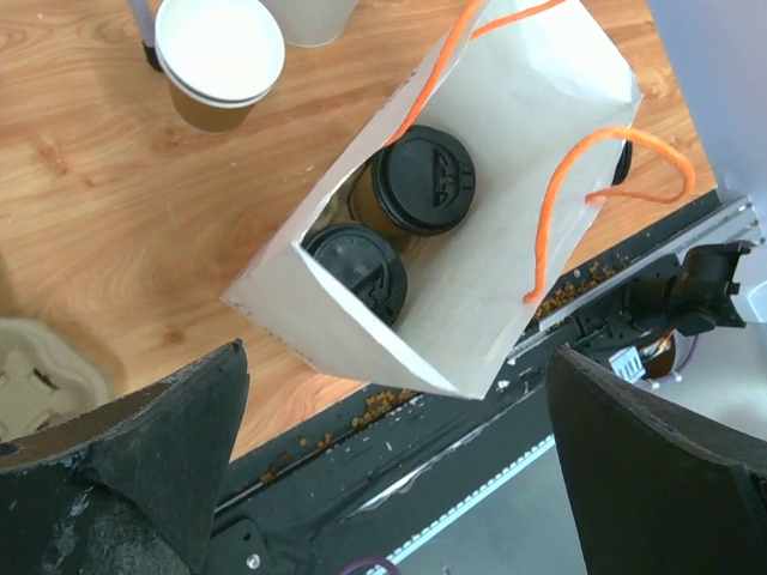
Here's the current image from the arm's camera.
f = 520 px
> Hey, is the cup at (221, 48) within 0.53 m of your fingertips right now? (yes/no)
yes
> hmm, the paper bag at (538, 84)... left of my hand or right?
right
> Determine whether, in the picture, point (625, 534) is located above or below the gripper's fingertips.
below
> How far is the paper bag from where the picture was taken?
0.335 m
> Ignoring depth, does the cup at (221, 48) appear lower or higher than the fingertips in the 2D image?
higher
